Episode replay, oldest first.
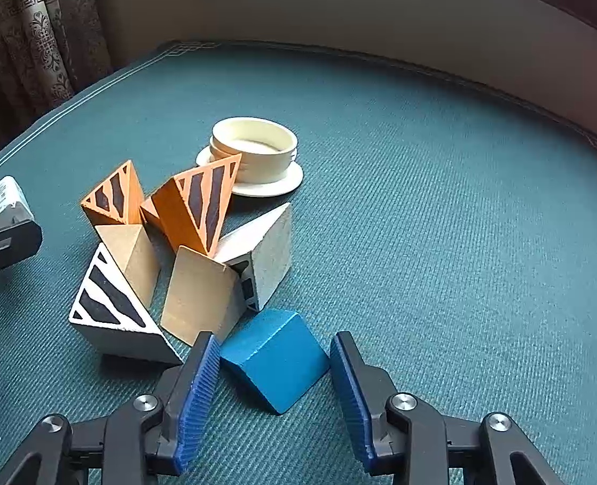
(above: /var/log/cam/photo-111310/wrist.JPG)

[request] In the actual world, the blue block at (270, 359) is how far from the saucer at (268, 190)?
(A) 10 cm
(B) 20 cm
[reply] (A)
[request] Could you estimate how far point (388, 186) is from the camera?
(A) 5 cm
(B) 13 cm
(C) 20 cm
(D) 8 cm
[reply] (C)
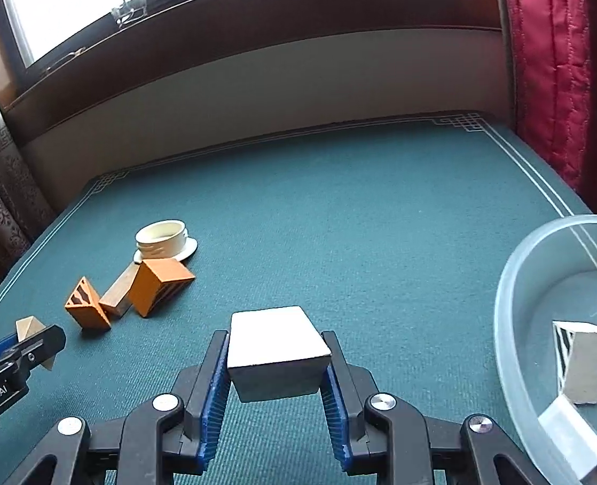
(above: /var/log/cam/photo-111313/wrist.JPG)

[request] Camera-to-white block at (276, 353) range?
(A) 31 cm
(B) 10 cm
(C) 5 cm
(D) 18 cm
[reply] (B)
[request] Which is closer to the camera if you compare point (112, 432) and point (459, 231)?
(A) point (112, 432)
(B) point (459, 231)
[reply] (A)
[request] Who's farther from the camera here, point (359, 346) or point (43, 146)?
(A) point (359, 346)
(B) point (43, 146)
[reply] (B)
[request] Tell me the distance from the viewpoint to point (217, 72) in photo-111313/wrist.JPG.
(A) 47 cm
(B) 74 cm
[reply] (A)
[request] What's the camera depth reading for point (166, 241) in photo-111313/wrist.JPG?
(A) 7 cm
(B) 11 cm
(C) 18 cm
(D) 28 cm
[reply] (D)
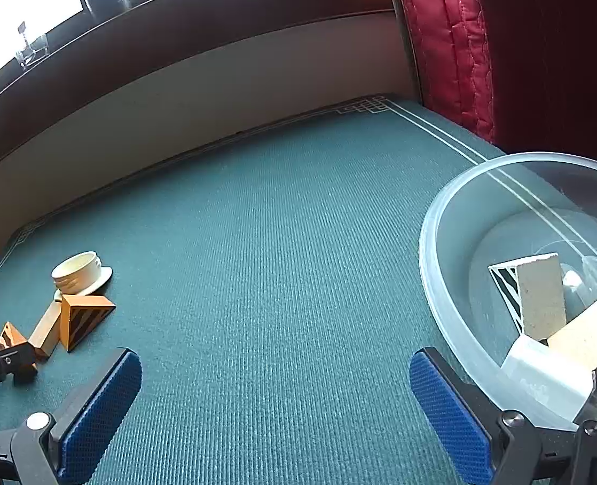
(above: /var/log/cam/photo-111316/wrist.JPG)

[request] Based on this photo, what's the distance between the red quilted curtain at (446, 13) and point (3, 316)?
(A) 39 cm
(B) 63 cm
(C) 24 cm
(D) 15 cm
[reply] (B)
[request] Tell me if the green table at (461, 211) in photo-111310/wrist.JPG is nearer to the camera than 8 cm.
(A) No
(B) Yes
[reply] (A)
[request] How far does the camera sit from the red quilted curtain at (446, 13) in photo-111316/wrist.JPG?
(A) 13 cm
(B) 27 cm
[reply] (B)
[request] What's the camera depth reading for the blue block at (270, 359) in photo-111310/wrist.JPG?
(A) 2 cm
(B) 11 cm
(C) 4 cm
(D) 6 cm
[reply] (B)
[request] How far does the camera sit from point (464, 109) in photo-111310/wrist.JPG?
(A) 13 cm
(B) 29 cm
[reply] (B)
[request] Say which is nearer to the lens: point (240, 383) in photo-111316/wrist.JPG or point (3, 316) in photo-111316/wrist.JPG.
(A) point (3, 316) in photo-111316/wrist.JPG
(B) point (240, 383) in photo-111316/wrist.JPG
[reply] (B)
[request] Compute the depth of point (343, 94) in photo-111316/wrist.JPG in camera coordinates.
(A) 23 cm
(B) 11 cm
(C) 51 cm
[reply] (C)
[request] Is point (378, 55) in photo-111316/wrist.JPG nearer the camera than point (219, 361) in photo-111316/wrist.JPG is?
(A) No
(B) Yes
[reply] (A)
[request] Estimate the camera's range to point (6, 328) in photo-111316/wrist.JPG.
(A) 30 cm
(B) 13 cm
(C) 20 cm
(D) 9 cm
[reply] (C)
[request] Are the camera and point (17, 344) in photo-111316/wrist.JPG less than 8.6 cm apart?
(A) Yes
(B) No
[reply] (B)
